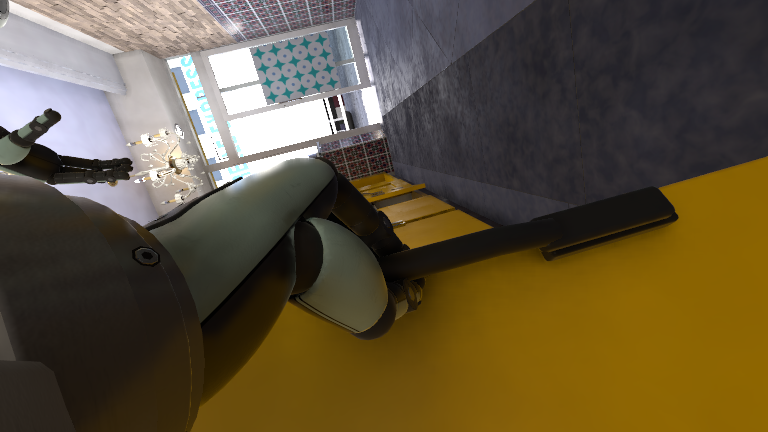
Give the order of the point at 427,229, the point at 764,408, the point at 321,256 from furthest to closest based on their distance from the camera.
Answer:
the point at 427,229 → the point at 764,408 → the point at 321,256

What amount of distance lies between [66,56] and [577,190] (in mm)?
4091

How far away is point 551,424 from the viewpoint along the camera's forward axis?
161 mm

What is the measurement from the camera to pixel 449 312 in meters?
0.19

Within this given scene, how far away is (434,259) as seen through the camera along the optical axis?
160mm

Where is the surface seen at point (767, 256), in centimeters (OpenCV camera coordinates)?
(24.5, 2.6, 19.6)

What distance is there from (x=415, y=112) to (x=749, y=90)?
2.01 meters

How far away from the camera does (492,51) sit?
3.682 feet

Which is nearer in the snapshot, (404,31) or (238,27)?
(404,31)

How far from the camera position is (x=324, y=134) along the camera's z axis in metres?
7.37

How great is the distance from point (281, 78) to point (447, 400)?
4462mm

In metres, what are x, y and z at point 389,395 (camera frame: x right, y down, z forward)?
(0.003, 0.100, 0.172)

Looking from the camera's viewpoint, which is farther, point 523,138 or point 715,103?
point 523,138

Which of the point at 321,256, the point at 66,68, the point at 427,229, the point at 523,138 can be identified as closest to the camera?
the point at 321,256

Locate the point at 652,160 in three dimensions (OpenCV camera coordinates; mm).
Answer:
(568, -117, 650)

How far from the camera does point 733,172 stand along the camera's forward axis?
0.740ft

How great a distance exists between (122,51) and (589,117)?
4.53 m

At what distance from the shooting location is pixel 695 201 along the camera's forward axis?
216 mm

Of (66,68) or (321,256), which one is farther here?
(66,68)

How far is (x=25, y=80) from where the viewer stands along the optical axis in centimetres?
255.7

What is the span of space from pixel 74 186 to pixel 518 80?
3647 mm

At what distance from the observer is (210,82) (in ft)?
12.79

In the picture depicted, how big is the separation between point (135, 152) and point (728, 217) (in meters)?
4.68
